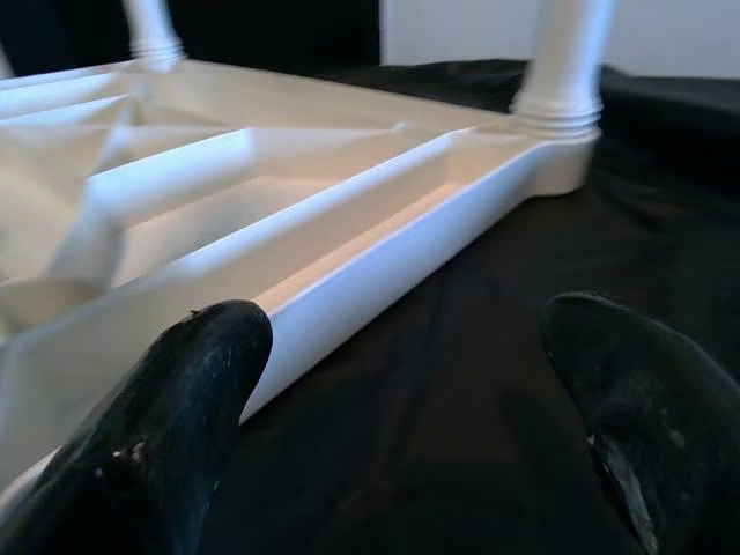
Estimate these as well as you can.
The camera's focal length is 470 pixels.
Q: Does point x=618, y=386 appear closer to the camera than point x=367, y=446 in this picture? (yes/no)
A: yes
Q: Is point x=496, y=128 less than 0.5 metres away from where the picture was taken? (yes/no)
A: yes
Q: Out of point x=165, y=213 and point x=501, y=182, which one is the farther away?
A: point x=165, y=213
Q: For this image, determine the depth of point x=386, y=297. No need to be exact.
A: roughly 0.17 metres
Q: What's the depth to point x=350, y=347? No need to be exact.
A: roughly 0.17 metres
